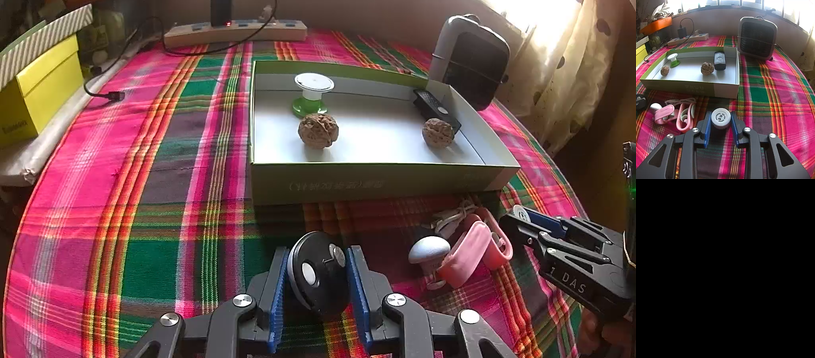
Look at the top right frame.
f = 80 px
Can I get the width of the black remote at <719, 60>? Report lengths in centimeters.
2.6cm
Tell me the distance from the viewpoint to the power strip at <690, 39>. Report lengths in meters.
0.376m
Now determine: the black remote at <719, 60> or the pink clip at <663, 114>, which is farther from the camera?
the black remote
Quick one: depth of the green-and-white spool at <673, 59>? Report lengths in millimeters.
205mm
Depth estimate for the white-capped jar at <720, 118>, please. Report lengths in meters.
0.109m
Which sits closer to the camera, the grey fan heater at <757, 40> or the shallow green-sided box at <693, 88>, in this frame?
the shallow green-sided box
